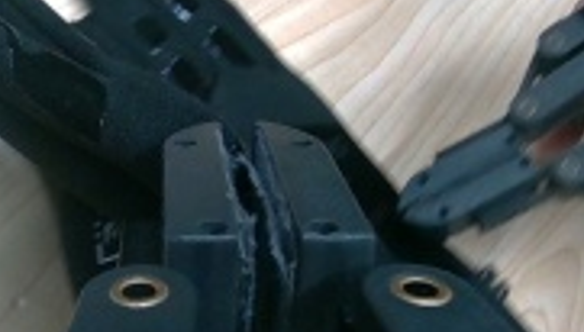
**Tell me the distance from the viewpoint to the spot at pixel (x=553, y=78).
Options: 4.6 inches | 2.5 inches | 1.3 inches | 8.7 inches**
8.7 inches

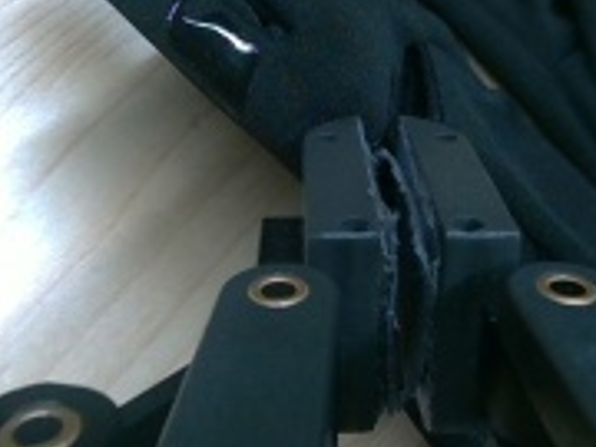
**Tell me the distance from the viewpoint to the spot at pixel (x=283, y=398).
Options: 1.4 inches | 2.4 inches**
2.4 inches

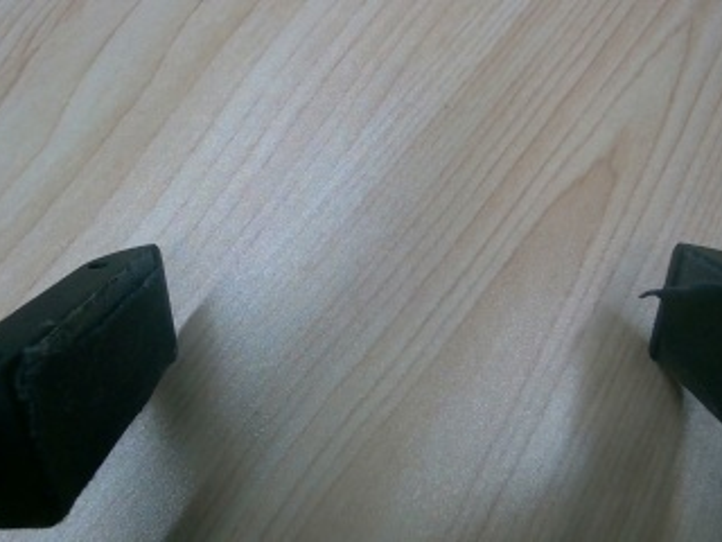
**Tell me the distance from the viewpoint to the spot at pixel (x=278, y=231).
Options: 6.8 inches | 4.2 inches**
4.2 inches

